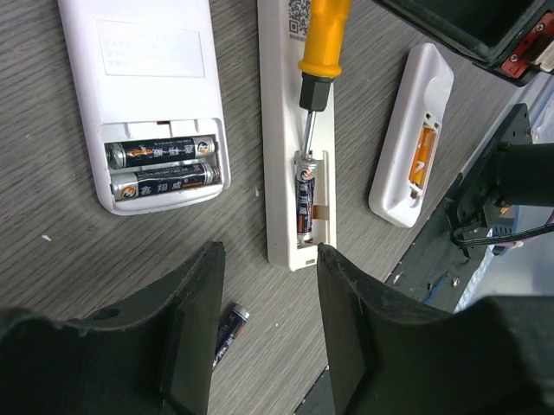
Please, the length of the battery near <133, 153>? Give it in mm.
Probably 43 millimetres.
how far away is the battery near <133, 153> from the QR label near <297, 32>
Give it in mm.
Around 96 millimetres, point to point.
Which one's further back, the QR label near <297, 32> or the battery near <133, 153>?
I'd go with the QR label.
